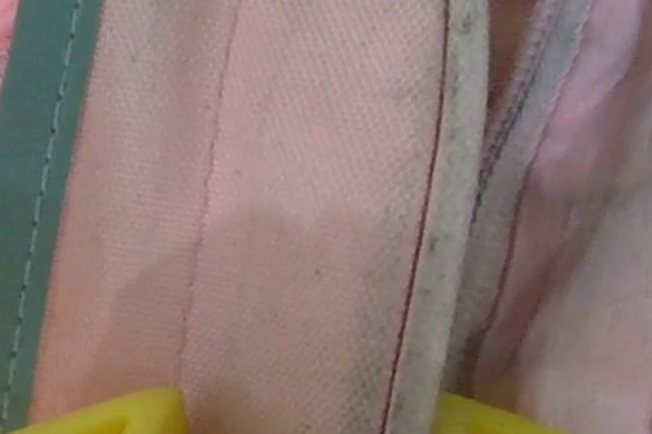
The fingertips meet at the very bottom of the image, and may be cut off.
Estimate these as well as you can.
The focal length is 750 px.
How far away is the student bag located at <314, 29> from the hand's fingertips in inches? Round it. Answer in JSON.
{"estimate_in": 2}

